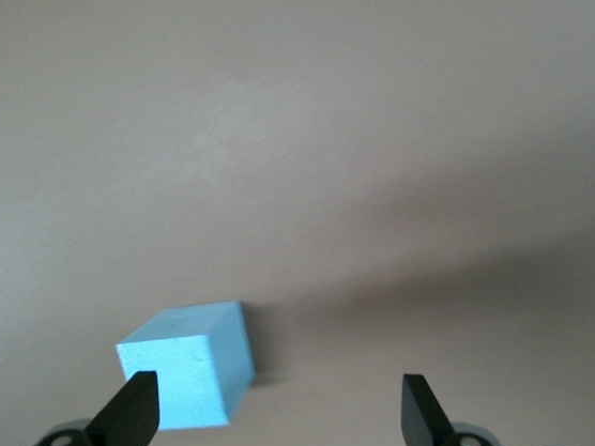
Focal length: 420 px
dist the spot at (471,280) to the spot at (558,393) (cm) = 10
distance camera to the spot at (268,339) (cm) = 30
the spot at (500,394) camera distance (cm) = 28
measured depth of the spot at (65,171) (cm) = 30
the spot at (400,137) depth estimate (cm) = 26
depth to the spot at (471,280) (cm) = 27
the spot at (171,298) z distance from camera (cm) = 31
